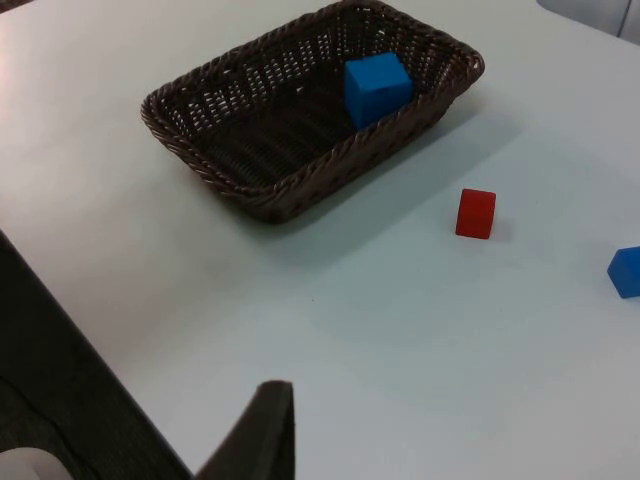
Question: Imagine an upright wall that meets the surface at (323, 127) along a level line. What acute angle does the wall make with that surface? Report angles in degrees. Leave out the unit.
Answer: 88

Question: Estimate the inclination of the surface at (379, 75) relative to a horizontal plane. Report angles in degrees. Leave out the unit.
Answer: 2

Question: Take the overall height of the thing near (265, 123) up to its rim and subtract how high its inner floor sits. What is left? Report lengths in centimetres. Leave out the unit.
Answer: 5.8

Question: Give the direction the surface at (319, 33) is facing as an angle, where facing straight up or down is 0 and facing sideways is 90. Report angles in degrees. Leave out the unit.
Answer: 77

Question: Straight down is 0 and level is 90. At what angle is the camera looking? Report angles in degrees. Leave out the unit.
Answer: 43

